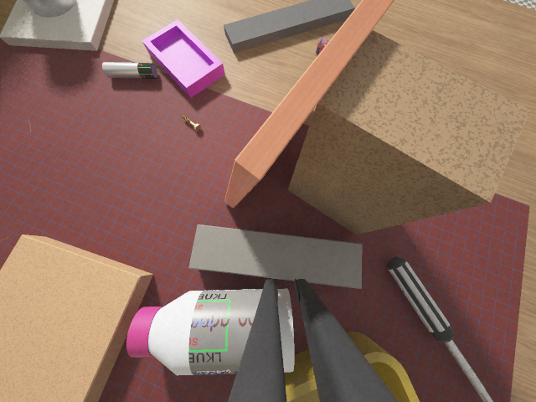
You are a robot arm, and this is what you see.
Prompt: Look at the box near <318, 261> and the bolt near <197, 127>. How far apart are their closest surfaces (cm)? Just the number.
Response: 10

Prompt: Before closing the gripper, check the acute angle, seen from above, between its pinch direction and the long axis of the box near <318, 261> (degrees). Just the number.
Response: 7

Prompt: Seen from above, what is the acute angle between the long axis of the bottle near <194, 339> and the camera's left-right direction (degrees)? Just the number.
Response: 1

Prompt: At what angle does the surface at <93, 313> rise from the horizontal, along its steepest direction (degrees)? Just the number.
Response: 0

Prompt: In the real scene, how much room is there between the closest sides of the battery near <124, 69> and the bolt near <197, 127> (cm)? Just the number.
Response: 6

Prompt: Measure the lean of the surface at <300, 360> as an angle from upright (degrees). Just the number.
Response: 0

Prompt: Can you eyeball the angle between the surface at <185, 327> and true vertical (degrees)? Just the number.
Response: 71

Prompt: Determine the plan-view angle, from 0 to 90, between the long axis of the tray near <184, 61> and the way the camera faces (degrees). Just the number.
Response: 45

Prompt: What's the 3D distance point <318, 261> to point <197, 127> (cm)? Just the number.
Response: 17

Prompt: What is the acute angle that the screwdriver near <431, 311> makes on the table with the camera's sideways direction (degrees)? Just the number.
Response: 61

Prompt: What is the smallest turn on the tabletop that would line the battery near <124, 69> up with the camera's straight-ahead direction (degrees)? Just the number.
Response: 88

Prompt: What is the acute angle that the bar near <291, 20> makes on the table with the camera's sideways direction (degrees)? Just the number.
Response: 22

